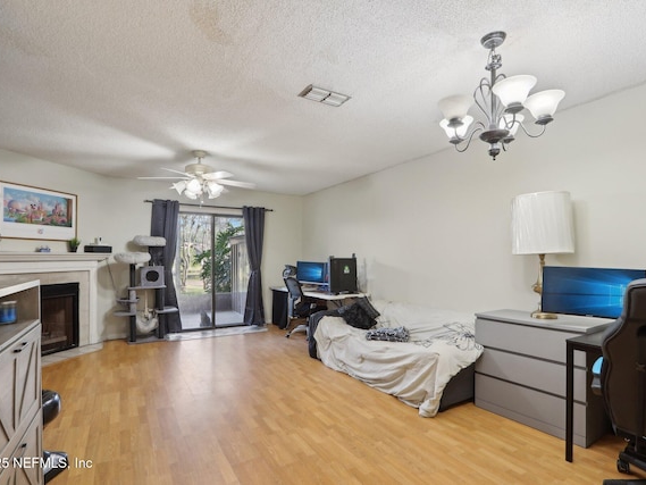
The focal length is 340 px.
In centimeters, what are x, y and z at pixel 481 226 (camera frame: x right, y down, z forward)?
(165, -16, 348)

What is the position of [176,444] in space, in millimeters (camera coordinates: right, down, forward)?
(-977, 1352, 2294)

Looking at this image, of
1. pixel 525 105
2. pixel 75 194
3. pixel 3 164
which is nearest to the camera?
pixel 525 105

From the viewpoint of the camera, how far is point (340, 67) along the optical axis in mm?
2184

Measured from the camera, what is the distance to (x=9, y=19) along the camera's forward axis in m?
1.78

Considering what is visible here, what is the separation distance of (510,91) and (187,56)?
185 cm

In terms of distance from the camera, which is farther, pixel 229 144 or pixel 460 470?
pixel 229 144

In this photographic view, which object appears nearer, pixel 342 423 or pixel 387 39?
pixel 387 39

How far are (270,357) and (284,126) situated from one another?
9.15 ft

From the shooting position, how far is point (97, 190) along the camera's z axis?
5141mm

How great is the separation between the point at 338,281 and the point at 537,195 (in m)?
2.94

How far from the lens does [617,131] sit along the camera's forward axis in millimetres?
2509

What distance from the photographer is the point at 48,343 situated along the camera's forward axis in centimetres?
445

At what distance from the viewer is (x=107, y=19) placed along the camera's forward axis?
5.82ft

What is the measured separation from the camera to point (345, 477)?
76.2 inches

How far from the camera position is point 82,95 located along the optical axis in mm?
2613

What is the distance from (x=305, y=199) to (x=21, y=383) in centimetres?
580

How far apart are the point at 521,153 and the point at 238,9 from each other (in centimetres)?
272

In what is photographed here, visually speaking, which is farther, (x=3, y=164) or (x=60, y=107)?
(x=3, y=164)

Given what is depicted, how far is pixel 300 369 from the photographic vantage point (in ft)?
12.6

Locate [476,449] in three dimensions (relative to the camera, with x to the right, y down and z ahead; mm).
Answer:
(1005, 1352, 2198)

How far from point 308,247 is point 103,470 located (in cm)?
502

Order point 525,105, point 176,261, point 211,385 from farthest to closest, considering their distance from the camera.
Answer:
point 176,261 > point 211,385 > point 525,105
